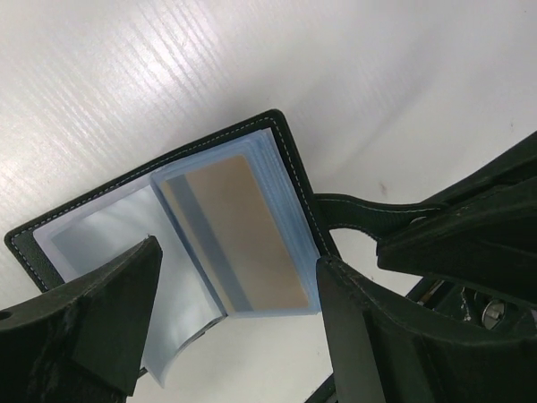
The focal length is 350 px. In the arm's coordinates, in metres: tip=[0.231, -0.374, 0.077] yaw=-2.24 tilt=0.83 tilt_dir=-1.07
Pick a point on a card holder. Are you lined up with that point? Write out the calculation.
Card holder: pixel (225, 201)
Where the gripper would land if lowered vertically: (212, 246)
Offset right in the image ≈ 0.004 m
Offset up in the image ≈ 0.024 m
Image right, in the arm's axes = (cos(yaw), sin(yaw)) = (cos(-2.24), sin(-2.24)) = (-0.620, -0.784)
Image up, in the arm's axes = (-sin(yaw), cos(yaw)) = (0.784, -0.620)
Move = offset right * image right + offset up * image up = 0.004 * (-0.620, -0.784) + 0.024 * (0.784, -0.620) = (0.016, -0.018) m
Target = tip + move = (0.231, -0.374) + (0.016, -0.018) = (0.247, -0.392) m
Length of the move = sqrt(0.016^2 + (-0.018)^2) = 0.024 m
Lined up (within 0.02 m)? 0.024 >= 0.02, so no
